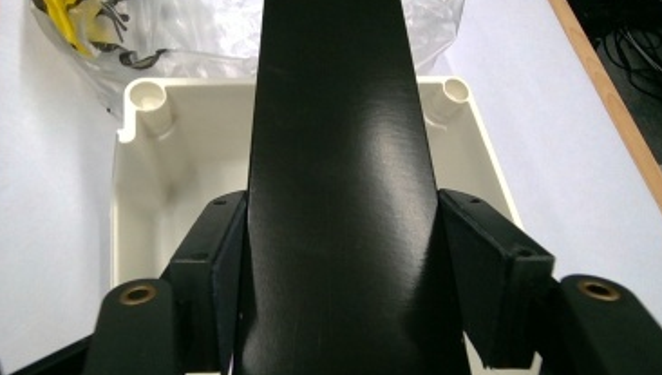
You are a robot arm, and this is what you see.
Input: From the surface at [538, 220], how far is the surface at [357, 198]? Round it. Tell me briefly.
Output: It's about 0.29 m.
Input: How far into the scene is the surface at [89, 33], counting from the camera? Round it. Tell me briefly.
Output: The surface at [89, 33] sits about 0.23 m away.
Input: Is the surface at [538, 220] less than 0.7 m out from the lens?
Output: Yes.
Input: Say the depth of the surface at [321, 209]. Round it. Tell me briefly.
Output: Approximately 0.09 m.
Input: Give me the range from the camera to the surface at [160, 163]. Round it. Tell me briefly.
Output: 0.22 m, roughly.
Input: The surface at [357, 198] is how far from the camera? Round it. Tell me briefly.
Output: Maybe 0.09 m.
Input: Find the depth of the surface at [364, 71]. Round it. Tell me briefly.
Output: The depth is 0.12 m.
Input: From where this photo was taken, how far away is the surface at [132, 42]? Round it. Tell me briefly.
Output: Looks like 0.25 m.
